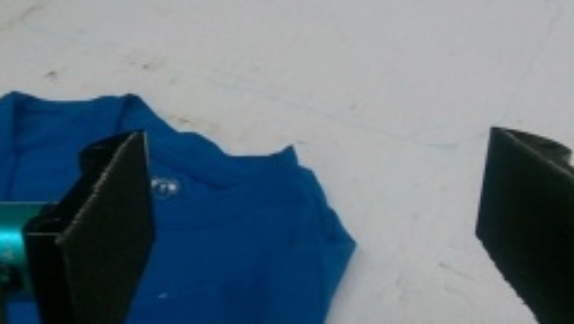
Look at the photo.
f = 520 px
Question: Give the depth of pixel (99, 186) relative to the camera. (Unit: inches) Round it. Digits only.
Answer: 3

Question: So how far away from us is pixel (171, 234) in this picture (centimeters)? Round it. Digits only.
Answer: 24

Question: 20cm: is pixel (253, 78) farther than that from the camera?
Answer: yes

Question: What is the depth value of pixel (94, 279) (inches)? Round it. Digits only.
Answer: 3

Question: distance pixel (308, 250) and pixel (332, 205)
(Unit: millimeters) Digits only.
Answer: 39

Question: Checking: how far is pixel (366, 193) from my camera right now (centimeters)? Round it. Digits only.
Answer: 25

